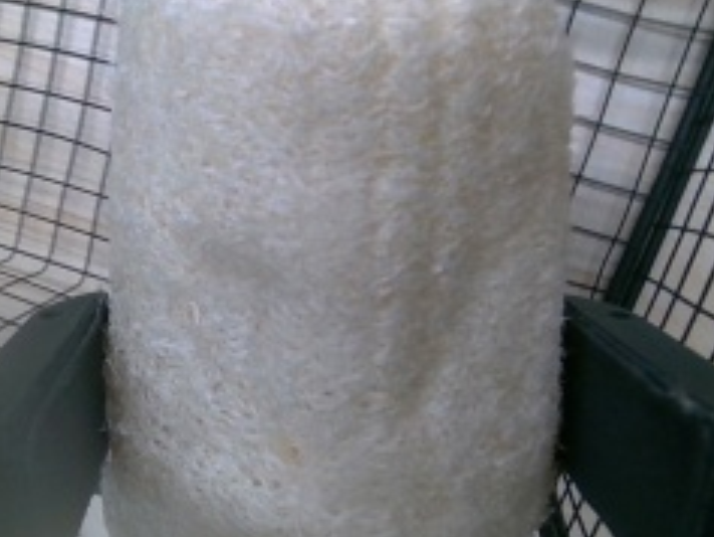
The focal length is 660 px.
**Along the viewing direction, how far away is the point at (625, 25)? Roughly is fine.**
170 millimeters

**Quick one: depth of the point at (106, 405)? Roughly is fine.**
84 millimeters

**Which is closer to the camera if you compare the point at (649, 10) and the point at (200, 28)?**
the point at (200, 28)

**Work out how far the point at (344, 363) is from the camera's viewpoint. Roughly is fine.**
71 millimeters

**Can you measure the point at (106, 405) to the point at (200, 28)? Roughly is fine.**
50 millimeters

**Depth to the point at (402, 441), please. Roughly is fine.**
74 millimeters

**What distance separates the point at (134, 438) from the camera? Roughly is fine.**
79 millimeters

